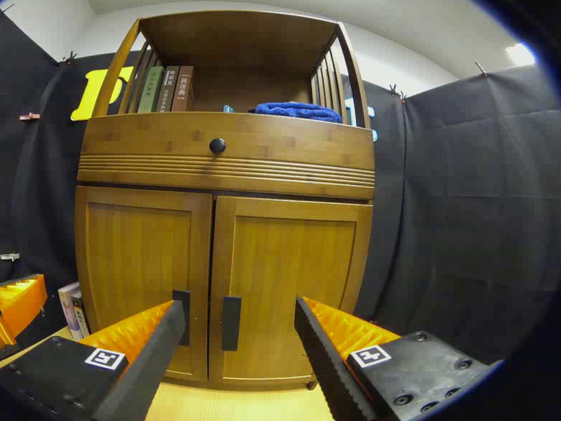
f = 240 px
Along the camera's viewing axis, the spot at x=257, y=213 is 35.4 cm out.
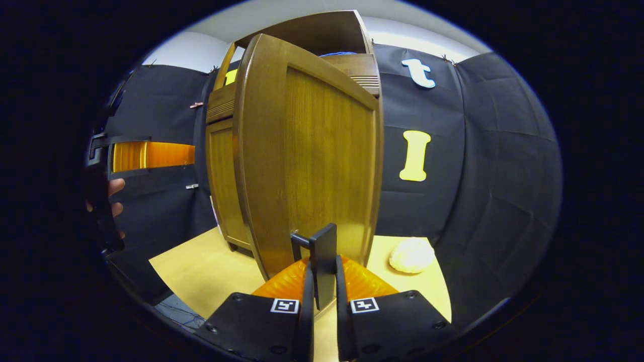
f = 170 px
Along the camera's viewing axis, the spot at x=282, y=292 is 7.5 cm out.
